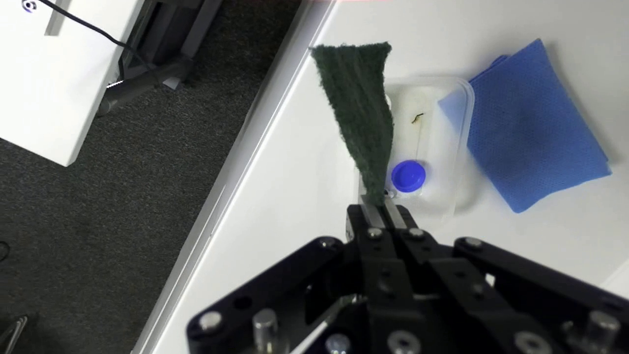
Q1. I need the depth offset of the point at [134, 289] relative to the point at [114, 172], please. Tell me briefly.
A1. The point at [134, 289] is farther by 232 mm.

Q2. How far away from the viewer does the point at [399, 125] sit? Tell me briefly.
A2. 407 mm or so.

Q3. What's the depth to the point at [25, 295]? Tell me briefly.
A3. Its depth is about 1551 mm.

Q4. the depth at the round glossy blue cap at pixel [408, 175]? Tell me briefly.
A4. I'd say 432 mm.

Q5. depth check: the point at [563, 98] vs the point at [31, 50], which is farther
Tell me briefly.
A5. Probably the point at [31, 50].

